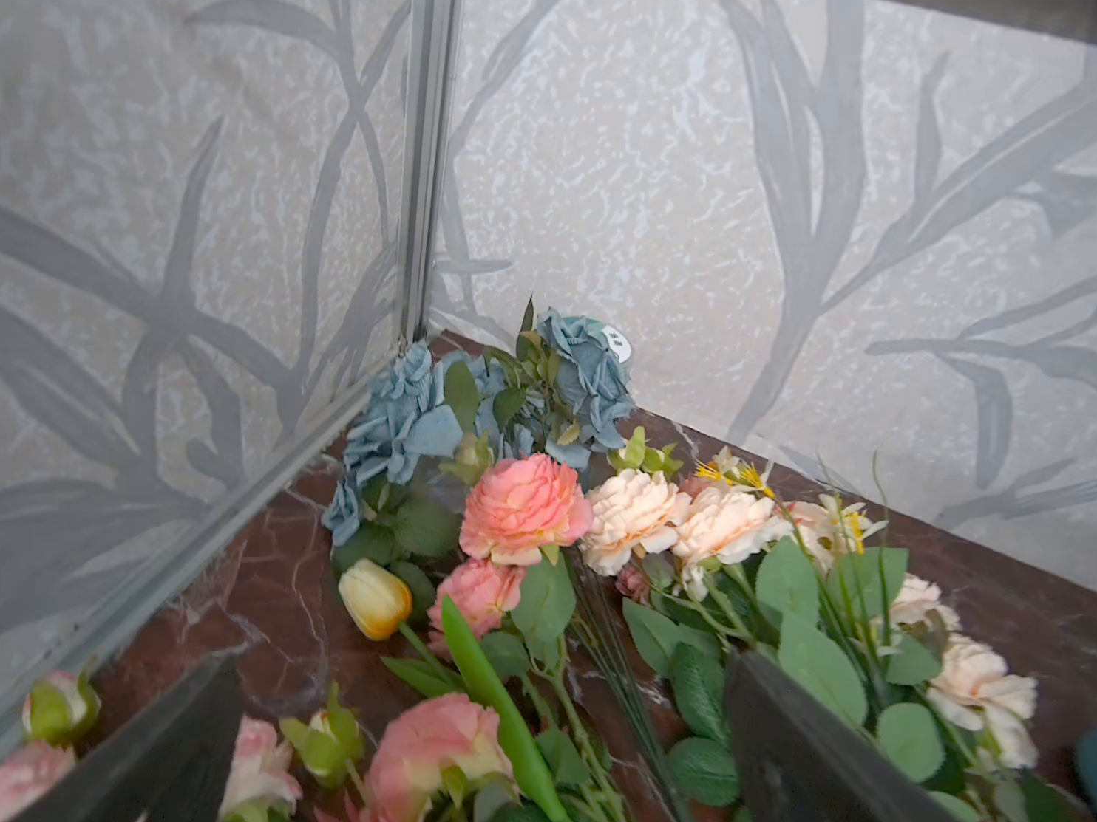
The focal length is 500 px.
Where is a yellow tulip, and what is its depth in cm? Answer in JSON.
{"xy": [373, 592], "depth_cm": 28.2}
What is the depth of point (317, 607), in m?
0.314
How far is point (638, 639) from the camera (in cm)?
33.0
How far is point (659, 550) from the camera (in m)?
0.294
